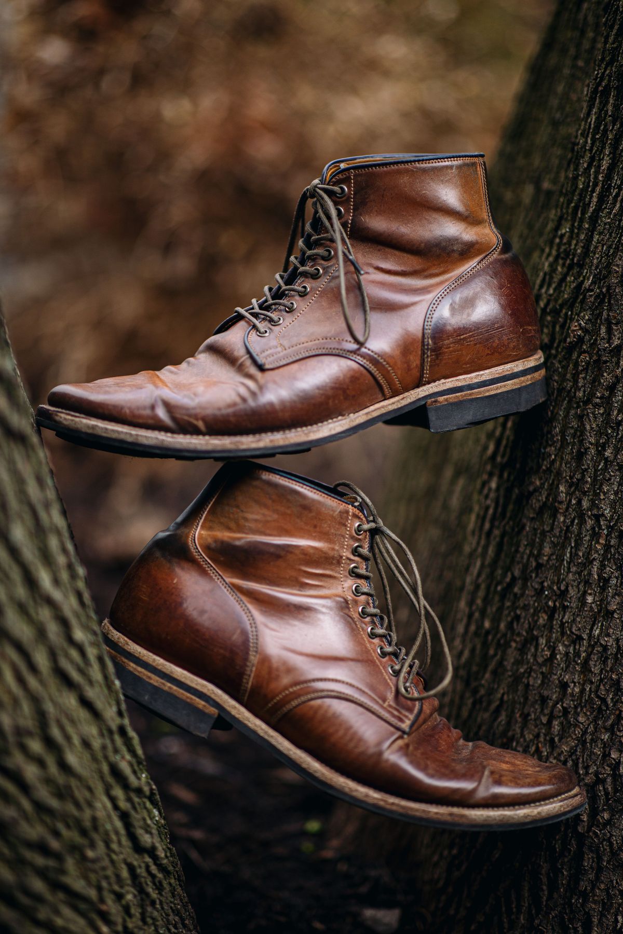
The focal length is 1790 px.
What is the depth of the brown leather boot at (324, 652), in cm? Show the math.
Edges: (114, 597), (584, 803)
Physical span ≈ 29.9 cm
Apparent span = √((584 - 114)² + (803 - 597)²) = 513 px
Depth = focal length × physical span / apparent span = 1790 × 29.9 / 513 = 104.3 cm
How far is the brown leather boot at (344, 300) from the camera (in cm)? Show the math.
Edges: (38, 408), (540, 334)
Physical span ≈ 30.4 cm
Apparent span = √((540 - 38)² + (408 - 334)²) = 507 px
Depth = focal length × physical span / apparent span = 1790 × 30.4 / 507 = 107.3 cm
